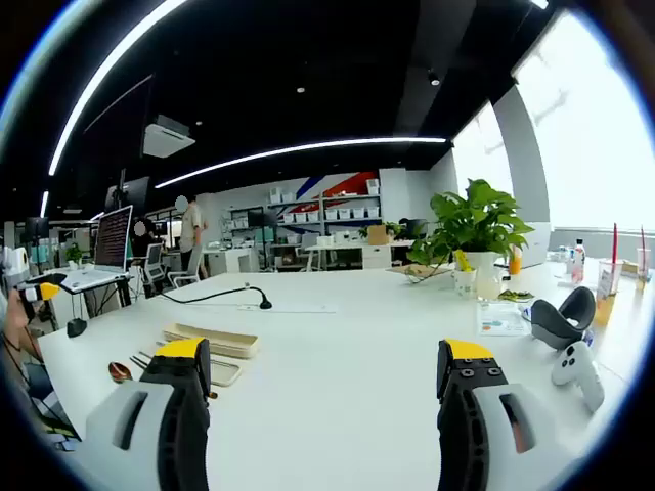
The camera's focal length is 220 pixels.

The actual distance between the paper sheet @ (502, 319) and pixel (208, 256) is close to 3.78 m.
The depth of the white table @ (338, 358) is 0.33 m.
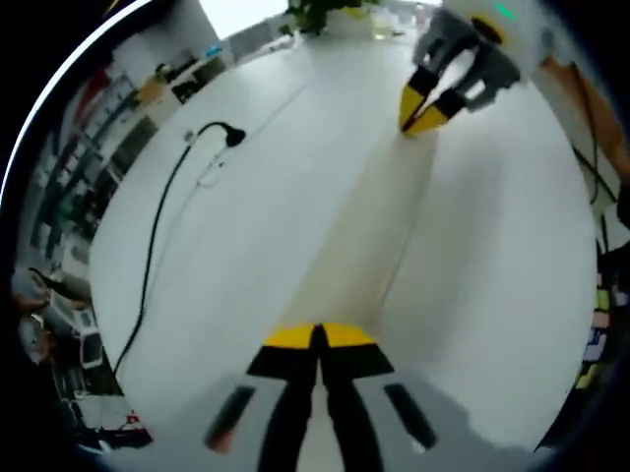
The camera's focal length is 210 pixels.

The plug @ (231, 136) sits 0.27 m from the camera.
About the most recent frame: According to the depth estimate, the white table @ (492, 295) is 0.12 m from the camera.
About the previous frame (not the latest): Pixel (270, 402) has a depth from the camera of 0.22 m.
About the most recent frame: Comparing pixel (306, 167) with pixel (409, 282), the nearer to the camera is pixel (409, 282).
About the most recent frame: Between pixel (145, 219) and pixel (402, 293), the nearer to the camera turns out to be pixel (402, 293).
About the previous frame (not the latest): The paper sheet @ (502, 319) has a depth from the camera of 0.33 m.
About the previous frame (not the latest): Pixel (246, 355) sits 0.32 m from the camera.
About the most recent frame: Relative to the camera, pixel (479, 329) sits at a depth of 0.12 m.
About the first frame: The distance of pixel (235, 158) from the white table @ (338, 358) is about 4.37 m.
